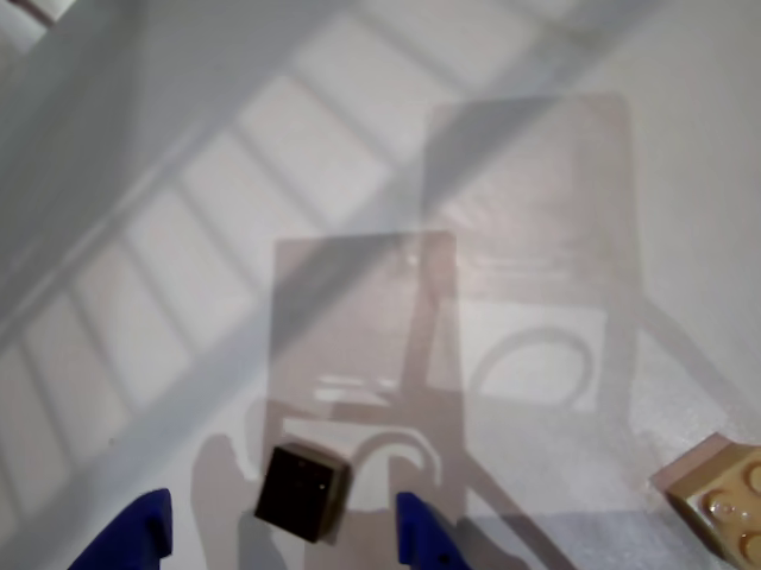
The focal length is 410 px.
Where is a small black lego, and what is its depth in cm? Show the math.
Position in the image: (302, 489)
Edges: (264, 481), (344, 504)
Size in the image = √((344 − 264)² + (504 − 481)²) = 83 px
Physical size ≈ 2.0 cm
Distance from the camera = focal length × physical size ÷ size in the image = 410 × 2.0 ÷ 83 = 9.9 cm
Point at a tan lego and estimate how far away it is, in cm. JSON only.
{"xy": [716, 494], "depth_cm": 7.0}
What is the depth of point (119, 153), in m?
0.146
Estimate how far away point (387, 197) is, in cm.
10.8
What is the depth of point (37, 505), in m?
0.129
